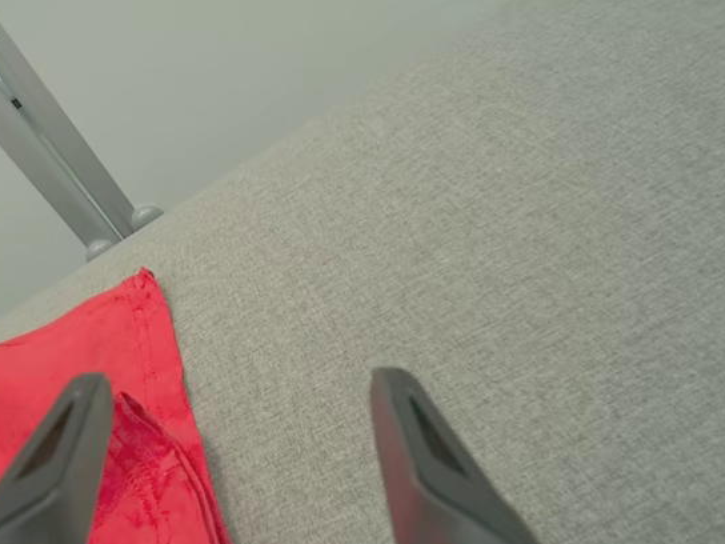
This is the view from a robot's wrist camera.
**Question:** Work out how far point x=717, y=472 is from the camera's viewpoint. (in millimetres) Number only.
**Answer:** 172

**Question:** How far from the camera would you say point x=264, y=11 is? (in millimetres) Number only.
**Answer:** 677

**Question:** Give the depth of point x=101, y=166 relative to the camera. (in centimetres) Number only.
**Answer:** 67.4

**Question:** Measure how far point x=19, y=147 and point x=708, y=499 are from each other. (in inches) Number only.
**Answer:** 25.6

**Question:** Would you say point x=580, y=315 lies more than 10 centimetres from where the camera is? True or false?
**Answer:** True.

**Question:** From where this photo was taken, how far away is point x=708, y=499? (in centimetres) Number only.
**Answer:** 16.8

